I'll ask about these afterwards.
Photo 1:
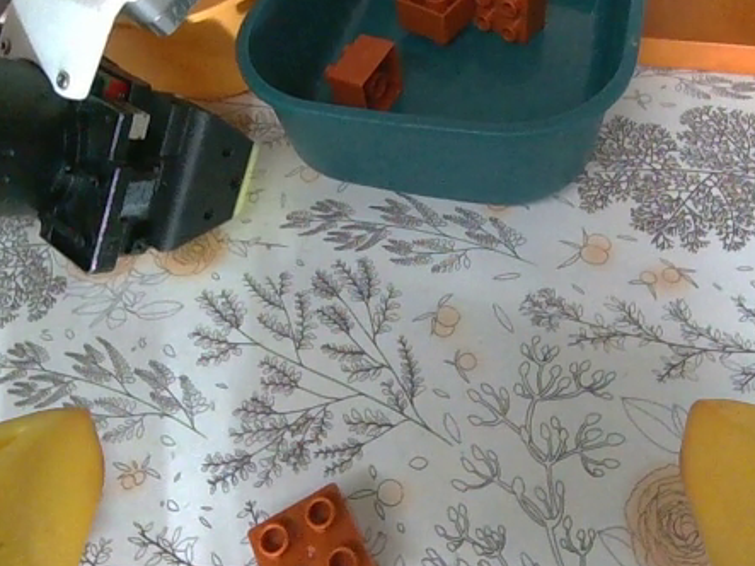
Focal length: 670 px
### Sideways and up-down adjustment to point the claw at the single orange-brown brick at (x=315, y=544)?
Approximately 2.1 cm left and 11.5 cm down.

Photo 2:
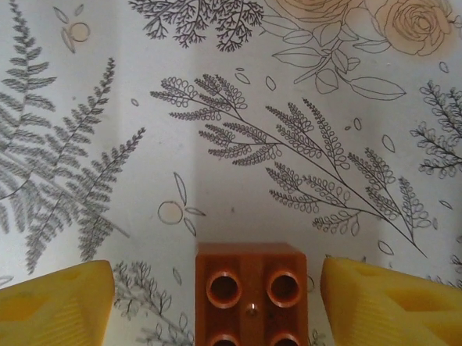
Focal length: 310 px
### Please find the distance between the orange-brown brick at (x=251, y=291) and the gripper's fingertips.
About 1.4 cm from the orange-brown brick at (x=251, y=291).

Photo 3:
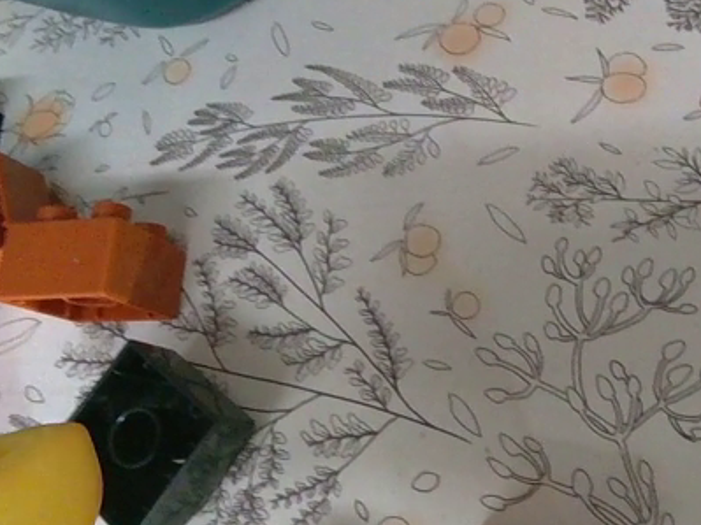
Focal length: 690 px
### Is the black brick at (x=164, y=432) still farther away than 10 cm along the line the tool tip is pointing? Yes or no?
no

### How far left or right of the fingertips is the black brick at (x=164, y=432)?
Best guess: 5.8 cm left.

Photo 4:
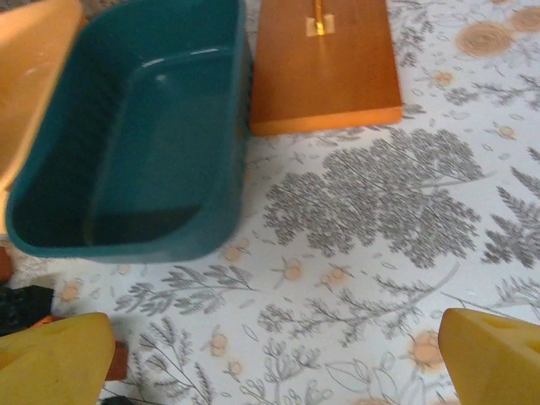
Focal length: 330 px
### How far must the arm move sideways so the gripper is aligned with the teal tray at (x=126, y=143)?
Roughly 13.6 cm left for the teal tray at (x=126, y=143).

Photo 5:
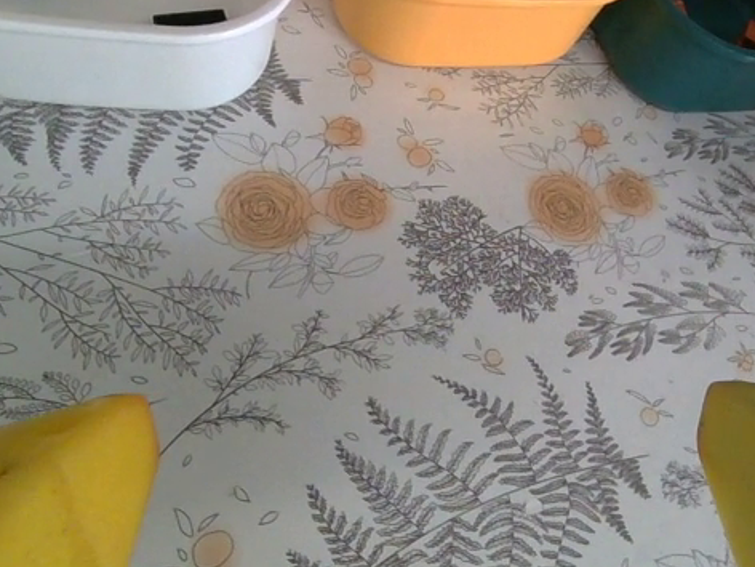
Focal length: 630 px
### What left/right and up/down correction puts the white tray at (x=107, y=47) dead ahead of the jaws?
Jog 11.6 cm left and 2.0 cm up.

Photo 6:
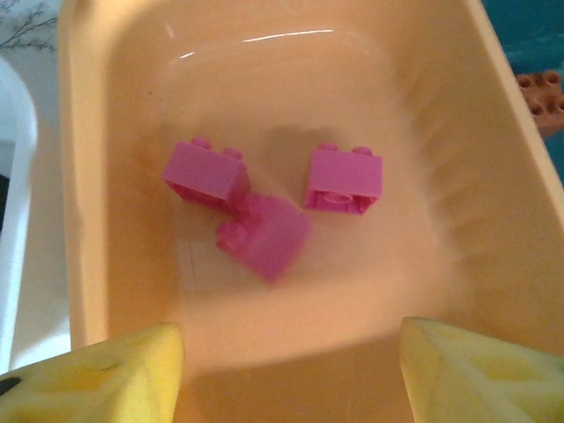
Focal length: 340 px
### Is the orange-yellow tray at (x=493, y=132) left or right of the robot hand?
Should be right.

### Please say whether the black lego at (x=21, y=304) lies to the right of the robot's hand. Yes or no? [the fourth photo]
no

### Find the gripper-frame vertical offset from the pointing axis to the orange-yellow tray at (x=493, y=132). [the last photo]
The orange-yellow tray at (x=493, y=132) is 4.2 cm up.

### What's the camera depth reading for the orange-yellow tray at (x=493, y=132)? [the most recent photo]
Approximately 13.2 cm.

